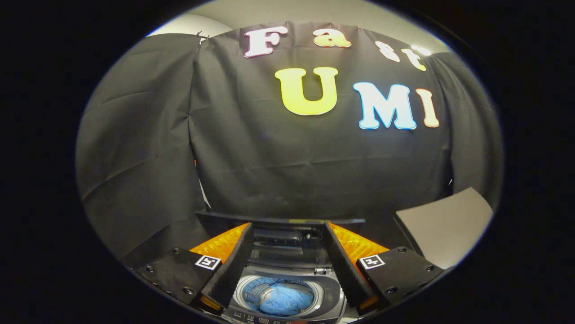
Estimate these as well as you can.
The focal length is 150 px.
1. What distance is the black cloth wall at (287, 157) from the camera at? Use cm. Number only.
72.7
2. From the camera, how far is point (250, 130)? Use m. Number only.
0.682
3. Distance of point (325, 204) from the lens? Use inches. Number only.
30.5
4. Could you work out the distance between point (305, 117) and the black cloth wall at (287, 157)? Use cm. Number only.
24.8
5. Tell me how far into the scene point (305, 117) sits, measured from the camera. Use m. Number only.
0.696
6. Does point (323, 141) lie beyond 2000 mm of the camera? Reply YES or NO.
NO
